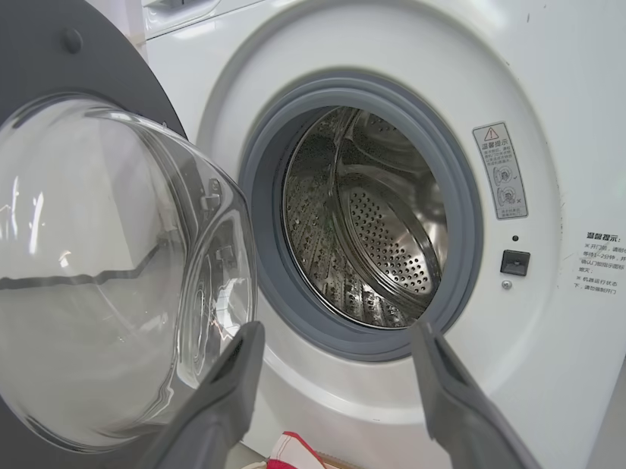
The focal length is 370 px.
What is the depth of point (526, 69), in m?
0.266
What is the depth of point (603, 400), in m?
0.302
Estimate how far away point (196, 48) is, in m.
0.444
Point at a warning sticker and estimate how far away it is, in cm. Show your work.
Pixel: (493, 139)
Opposite edges: (489, 125), (515, 217)
Size in pixels = √((515 - 489)² + (217 - 125)²) = 96 px
True size ≈ 8.0 cm
Depth = focal length × true size / size in pixels = 370 × 8.0 / 96 = 30.8 cm
